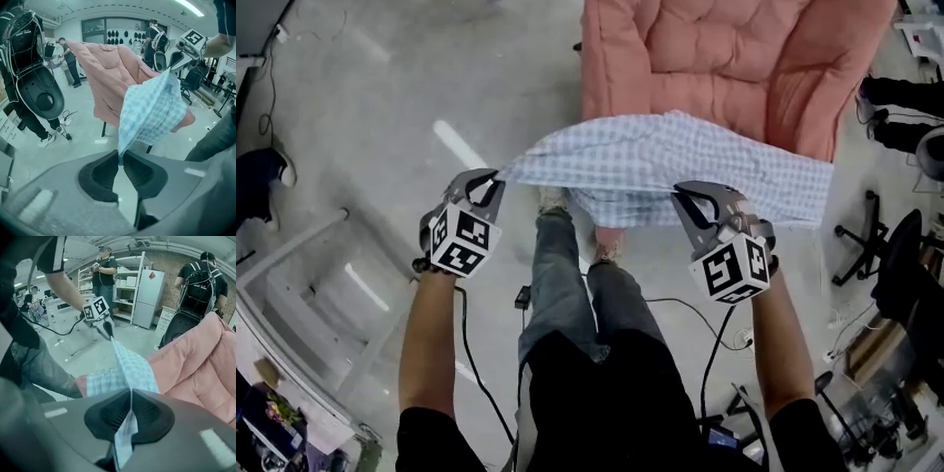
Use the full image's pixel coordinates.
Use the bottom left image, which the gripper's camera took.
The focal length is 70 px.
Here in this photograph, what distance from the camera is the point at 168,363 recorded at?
22.6 centimetres

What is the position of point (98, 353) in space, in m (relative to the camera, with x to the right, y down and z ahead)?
(-0.307, -0.007, 1.140)

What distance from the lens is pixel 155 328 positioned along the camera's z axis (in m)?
2.001

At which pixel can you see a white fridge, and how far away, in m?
(148, 300), 1.389 m

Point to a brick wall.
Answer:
[170, 267]

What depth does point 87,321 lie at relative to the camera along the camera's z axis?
309mm

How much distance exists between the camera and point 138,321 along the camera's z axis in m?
1.885

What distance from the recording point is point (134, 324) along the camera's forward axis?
2.014 meters

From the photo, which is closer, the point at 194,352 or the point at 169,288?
the point at 194,352

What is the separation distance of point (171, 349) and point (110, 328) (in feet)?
0.981

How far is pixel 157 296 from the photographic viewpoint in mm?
1221

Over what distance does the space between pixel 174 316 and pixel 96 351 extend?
3.814ft

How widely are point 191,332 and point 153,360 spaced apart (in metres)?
0.221

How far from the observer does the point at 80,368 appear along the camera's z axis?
3.083 feet

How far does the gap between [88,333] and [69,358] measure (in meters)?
0.728

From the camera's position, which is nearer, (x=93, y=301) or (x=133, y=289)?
(x=93, y=301)

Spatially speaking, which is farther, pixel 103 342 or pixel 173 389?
pixel 103 342

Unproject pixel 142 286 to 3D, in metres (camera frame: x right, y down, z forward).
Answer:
(0.513, -1.608, 1.270)

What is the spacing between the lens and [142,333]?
5.515ft
